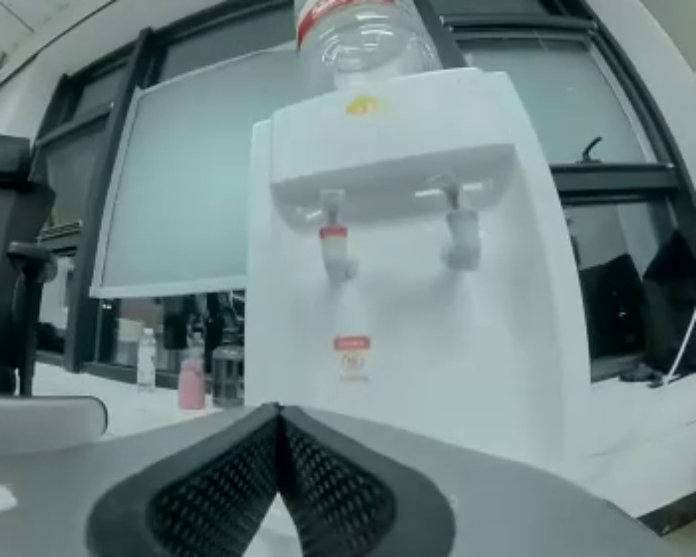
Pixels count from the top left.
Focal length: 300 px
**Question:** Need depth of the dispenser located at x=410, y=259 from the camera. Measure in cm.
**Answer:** 28.7 centimetres.

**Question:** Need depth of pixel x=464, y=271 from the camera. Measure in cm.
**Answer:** 27.5 centimetres.

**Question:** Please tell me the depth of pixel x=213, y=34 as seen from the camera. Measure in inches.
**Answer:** 55.1 inches.

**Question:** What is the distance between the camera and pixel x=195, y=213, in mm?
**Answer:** 1103 millimetres.

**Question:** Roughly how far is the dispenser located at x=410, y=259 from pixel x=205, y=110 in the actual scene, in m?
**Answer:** 1.391 metres.

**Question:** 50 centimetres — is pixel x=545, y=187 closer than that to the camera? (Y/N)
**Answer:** Y.

